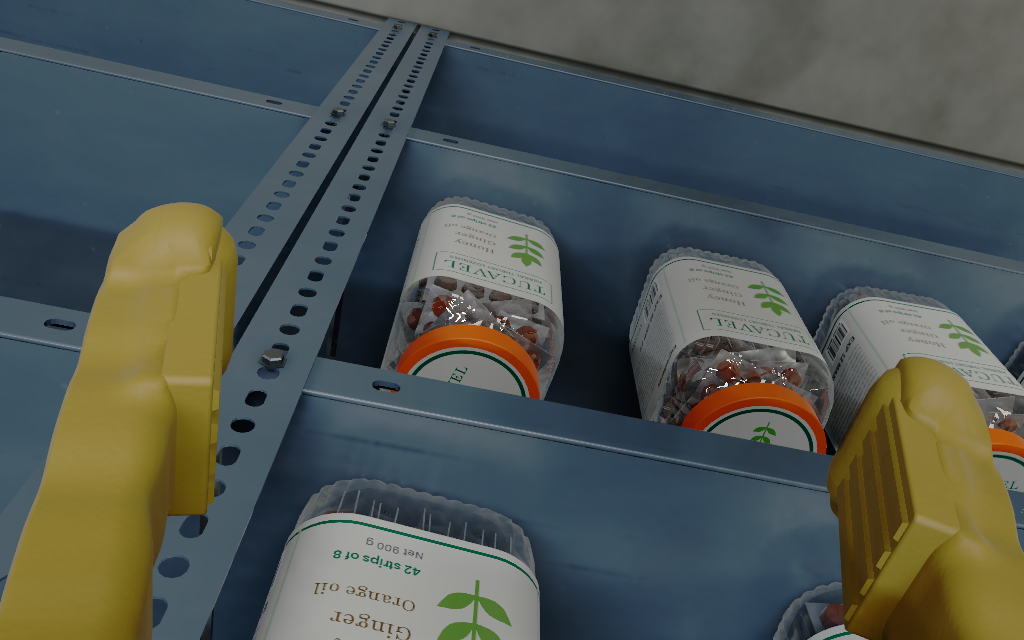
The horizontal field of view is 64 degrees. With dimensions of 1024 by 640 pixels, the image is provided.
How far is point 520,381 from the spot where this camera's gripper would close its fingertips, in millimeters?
481

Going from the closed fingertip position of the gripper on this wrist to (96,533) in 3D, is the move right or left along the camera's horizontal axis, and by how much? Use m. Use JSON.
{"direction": "left", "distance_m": 0.044}

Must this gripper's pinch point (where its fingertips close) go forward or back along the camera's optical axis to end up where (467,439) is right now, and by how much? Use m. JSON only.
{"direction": "forward", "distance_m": 0.297}

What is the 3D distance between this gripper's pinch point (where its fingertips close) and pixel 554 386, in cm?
77.8

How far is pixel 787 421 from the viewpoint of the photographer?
0.628m

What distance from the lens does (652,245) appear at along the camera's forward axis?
82.1 centimetres

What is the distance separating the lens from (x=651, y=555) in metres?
0.473

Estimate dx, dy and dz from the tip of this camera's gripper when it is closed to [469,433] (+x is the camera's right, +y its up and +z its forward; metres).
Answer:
(-0.029, -0.053, 0.295)

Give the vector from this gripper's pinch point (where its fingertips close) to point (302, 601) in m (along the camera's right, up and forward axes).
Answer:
(-0.099, -0.118, 0.228)

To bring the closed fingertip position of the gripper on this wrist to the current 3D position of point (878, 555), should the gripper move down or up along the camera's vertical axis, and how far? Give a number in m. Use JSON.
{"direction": "down", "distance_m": 0.025}

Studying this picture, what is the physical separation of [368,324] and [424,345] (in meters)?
0.285

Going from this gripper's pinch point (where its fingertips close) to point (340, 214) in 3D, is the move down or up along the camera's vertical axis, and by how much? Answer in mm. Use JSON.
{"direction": "up", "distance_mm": 82}

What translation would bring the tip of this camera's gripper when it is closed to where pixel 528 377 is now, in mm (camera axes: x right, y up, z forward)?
(6, -37, 478)

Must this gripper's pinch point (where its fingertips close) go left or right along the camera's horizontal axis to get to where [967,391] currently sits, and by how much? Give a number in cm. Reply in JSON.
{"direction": "right", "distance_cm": 6.2}

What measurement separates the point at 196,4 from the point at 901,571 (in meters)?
1.185

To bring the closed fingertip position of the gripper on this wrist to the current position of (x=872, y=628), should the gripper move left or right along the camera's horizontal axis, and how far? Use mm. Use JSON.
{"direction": "right", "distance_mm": 41}

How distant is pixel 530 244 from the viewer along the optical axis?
28.92 inches

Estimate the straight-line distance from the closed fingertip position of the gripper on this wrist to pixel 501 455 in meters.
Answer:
0.310

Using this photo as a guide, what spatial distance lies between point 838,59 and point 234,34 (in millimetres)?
846

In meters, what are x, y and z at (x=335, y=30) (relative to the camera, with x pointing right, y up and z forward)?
(-0.237, 0.389, 1.108)
